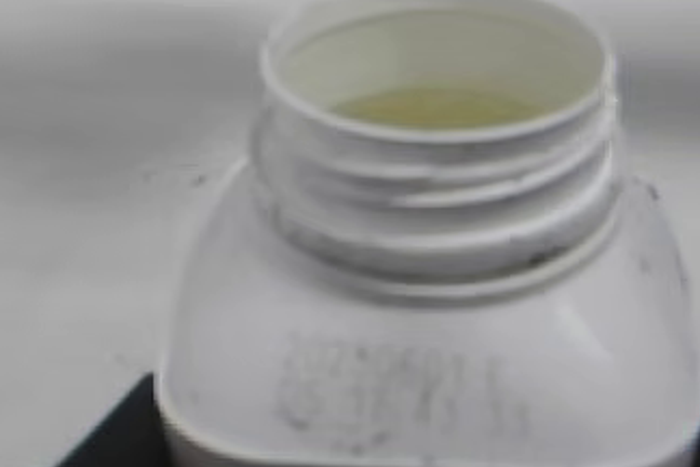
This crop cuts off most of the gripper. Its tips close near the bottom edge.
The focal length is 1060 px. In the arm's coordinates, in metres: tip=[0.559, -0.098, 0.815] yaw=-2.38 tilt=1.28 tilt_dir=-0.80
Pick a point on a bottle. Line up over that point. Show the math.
Bottle: pixel (433, 390)
Going straight down, the gripper lands at: (430, 454)
Error right in the picture ≈ 0.000 m
Error up in the picture ≈ -0.010 m, after correcting for the viewing angle (in raw pixels, the point is above the landing spot)
Picture right, in the arm's axes = (cos(yaw), sin(yaw)) = (cos(-2.38), sin(-2.38)) = (-0.724, -0.690)
Picture up, in the arm's axes = (-sin(yaw), cos(yaw)) = (0.690, -0.724)
Move = error right × picture right + error up × picture up = 0.000 × (-0.724, -0.690) + (-0.010) × (0.690, -0.724) = (-0.007, 0.007) m
New position = tip + move = (0.559, -0.098) + (-0.007, 0.007) = (0.552, -0.091) m
Distance to move = √((-0.007)² + 0.007²) = 0.010 m
Lined up before the move (within 0.02 m)? 0.010 < 0.02, so yes
